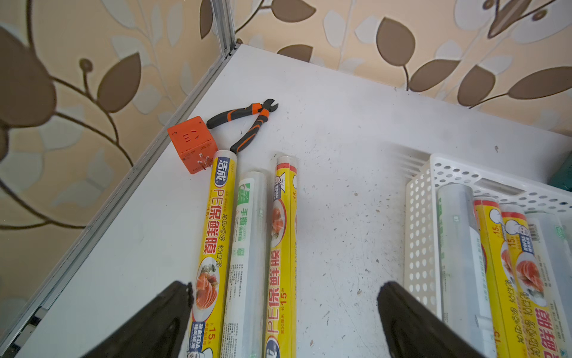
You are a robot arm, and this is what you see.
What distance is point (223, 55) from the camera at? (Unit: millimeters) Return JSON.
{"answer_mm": 582}
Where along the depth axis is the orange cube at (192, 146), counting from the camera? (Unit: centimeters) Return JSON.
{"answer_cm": 32.2}
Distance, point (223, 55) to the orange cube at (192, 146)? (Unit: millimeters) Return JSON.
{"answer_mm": 387}
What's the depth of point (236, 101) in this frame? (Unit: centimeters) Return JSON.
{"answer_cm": 45.6}
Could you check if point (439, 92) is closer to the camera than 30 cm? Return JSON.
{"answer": false}
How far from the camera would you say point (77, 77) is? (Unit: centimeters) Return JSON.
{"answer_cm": 27.9}
